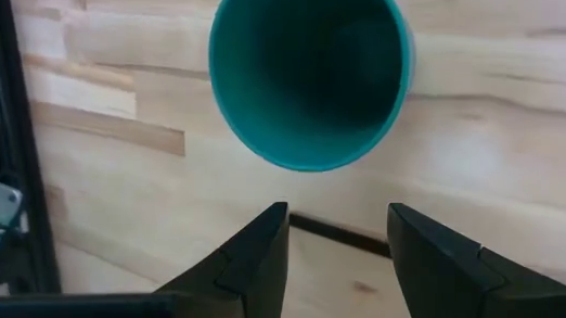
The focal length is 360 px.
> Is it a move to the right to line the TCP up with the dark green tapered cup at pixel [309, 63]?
No.
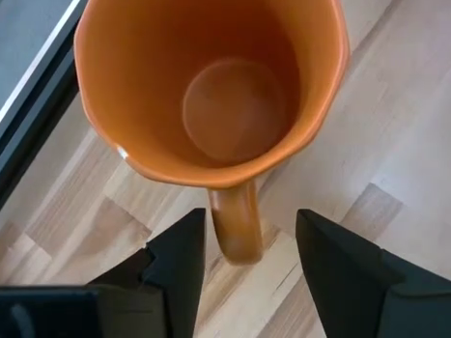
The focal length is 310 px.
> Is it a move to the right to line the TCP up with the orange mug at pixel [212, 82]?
No.
